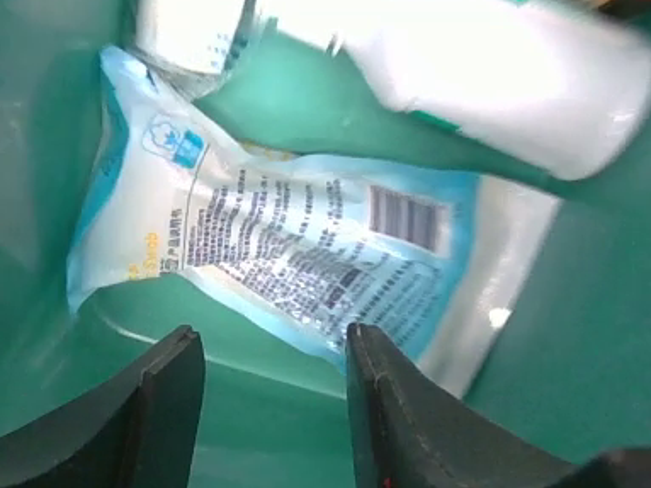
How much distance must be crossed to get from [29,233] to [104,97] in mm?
47

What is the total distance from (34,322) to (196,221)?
0.189ft

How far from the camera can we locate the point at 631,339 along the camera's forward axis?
0.153 meters

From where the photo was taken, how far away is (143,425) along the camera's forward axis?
92mm

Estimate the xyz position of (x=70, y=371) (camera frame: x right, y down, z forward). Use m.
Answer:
(-0.083, 0.041, 0.212)

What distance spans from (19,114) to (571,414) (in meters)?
0.149

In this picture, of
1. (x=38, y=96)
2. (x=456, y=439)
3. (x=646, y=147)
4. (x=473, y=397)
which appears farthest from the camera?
(x=473, y=397)

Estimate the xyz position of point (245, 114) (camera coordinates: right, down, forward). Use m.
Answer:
(-0.027, -0.043, 0.220)

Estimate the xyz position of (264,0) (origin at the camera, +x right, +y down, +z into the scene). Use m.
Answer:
(-0.018, -0.069, 0.191)

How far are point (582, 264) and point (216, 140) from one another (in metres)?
0.112

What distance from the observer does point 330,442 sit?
23.6 centimetres

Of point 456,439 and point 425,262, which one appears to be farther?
point 425,262

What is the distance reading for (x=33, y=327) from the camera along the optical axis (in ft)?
0.640

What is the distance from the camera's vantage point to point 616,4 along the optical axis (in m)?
0.181

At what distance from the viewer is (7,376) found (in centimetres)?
18.2

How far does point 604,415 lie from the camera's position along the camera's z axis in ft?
0.502

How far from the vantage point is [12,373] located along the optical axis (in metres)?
0.184

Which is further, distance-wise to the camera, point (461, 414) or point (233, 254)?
point (233, 254)

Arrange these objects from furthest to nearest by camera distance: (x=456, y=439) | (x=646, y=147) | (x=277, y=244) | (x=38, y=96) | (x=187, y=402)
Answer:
(x=277, y=244) → (x=646, y=147) → (x=38, y=96) → (x=187, y=402) → (x=456, y=439)

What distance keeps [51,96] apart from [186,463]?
9.5cm

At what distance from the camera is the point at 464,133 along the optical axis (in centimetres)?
19.4

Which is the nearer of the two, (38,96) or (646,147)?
(38,96)

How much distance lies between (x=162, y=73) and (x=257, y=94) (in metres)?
0.035
